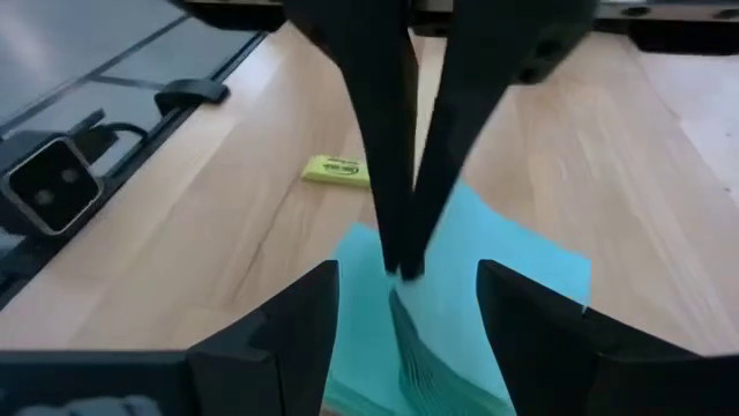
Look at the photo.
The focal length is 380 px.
Give an estimate of the distance between the surface at column 509, row 29 and the surface at column 171, row 301. Tell me briefly.
Answer: Around 195 millimetres.
Which one is closer to the lens, the surface at column 648, row 194 or the surface at column 509, row 29, in this image? Tell me briefly.
Answer: The surface at column 509, row 29 is closest.
Estimate how far the surface at column 679, row 109 lies from the surface at column 368, row 143 in the physical scene. Tell me briefly.
Answer: roughly 387 millimetres
